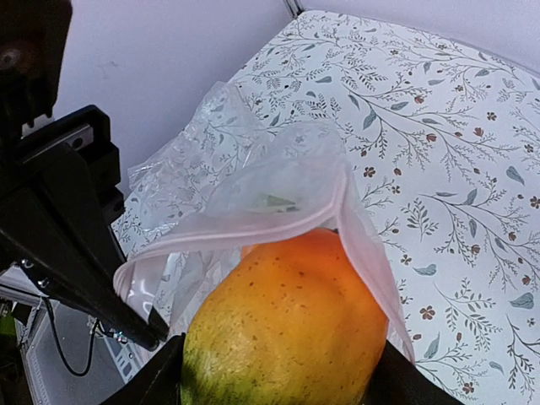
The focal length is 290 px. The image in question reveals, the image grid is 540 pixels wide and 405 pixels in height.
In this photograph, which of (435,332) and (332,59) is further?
(332,59)

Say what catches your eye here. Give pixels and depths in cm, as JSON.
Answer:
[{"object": "green-orange mango", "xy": [287, 329], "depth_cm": 7.0}]

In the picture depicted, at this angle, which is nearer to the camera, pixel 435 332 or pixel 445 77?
pixel 435 332

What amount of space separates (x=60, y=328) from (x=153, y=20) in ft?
2.39

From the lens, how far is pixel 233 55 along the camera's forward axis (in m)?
0.63

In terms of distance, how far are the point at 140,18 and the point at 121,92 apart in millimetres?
157

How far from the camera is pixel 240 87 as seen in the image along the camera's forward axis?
0.57 metres

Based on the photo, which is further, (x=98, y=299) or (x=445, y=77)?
(x=445, y=77)

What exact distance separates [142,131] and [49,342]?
0.60 metres

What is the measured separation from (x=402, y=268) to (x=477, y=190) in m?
0.14

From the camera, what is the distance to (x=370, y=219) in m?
0.35

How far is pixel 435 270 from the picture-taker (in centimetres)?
28.8

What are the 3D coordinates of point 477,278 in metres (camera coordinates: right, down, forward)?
(0.234, 0.088, 0.261)

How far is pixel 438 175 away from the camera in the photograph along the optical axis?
0.33 metres

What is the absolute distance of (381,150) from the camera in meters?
0.38

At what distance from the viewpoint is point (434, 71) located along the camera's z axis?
392 mm

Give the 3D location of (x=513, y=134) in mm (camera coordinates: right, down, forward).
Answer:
(340, -93, 297)

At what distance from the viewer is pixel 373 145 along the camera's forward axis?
38.7 cm
